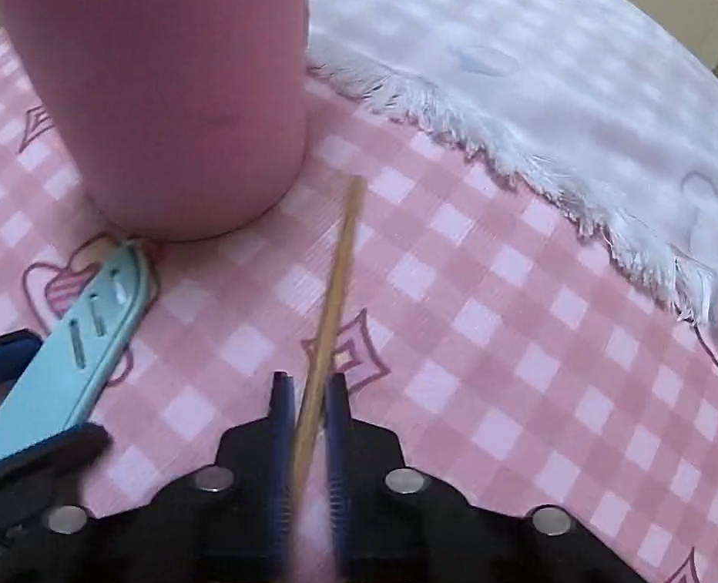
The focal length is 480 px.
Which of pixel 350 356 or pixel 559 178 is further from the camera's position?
pixel 559 178

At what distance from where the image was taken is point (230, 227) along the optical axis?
0.471ft

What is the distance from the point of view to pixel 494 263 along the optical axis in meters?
0.15

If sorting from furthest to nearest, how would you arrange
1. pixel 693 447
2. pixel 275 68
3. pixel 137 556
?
pixel 693 447 > pixel 275 68 > pixel 137 556

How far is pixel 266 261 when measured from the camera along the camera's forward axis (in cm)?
14.3

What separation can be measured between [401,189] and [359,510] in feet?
0.35

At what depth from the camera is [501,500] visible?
121 millimetres

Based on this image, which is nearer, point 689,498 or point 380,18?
point 689,498

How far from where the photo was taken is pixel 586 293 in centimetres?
14.8

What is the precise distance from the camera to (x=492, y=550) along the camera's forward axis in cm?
7.2

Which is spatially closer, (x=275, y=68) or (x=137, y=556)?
(x=137, y=556)

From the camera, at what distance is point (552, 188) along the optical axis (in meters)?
0.16

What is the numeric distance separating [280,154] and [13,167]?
0.12m

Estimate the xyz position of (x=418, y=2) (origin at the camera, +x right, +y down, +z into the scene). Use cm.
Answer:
(3.3, -14.1, 20.2)

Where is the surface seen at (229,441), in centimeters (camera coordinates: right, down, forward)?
(-2.7, 3.2, 9.6)

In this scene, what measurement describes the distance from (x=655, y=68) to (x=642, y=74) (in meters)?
0.02

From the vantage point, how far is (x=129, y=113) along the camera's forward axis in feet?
0.30

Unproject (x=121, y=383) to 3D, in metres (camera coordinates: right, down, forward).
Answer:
(-0.068, 0.027, 0.123)

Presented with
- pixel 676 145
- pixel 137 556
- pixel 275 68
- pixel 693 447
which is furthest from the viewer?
pixel 676 145

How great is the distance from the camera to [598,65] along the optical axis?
0.648 feet

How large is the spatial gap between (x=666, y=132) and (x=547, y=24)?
0.08 meters

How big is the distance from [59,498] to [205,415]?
51mm
